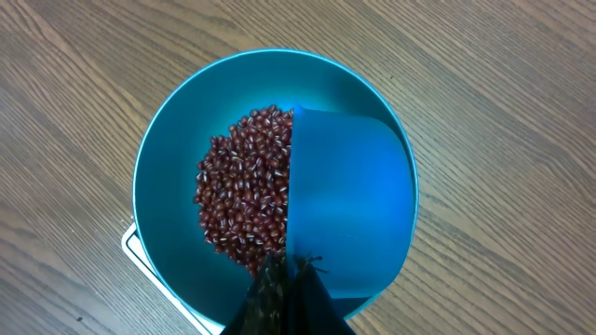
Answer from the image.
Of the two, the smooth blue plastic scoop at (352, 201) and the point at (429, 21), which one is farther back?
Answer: the point at (429, 21)
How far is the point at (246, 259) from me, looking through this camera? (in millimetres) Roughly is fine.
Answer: 225 mm
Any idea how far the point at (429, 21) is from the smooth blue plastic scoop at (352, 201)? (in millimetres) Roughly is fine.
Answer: 250 mm
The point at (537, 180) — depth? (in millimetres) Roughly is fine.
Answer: 262 mm
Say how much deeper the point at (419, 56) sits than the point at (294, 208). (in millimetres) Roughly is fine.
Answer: 176 mm
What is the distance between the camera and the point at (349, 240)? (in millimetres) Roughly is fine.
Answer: 101 mm
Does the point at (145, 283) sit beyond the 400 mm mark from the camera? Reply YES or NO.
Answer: NO
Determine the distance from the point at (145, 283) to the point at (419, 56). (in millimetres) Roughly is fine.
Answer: 332 mm
